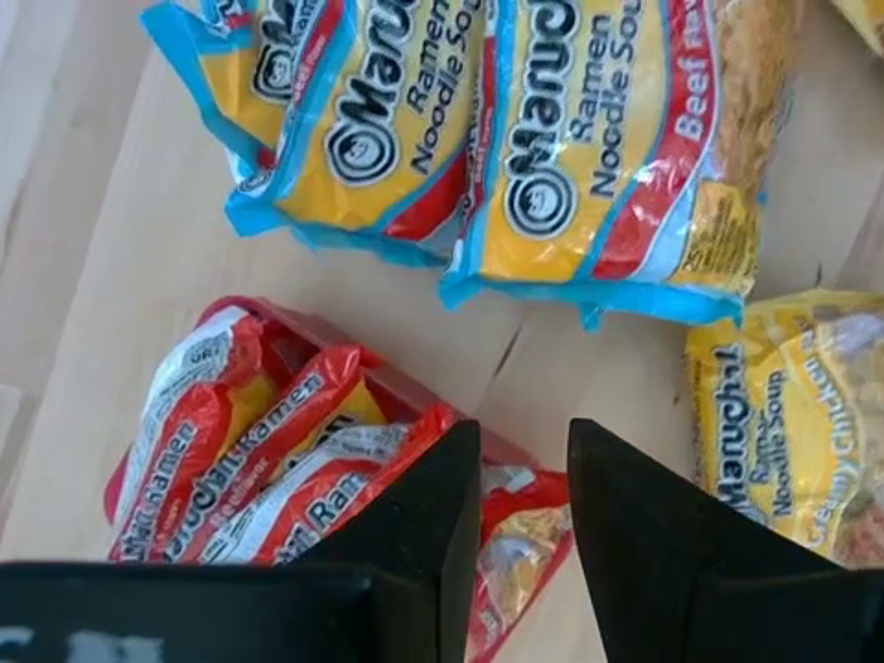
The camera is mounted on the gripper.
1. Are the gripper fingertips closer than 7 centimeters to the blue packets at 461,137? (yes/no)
no
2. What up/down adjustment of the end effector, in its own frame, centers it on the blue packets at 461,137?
up 5.1 centimeters
